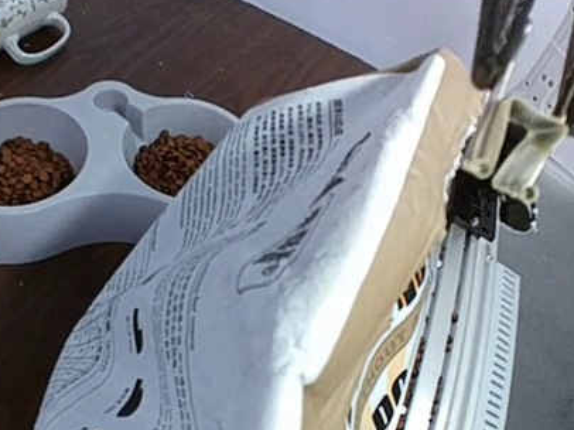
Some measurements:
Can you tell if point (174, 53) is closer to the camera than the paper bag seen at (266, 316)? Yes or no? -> No.
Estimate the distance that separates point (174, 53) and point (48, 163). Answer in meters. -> 0.256 m.
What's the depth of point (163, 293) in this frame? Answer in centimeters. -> 16.9 cm.
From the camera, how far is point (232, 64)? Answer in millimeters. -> 603 mm.
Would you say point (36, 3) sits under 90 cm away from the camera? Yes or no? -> Yes.
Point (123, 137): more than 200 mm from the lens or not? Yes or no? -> Yes.
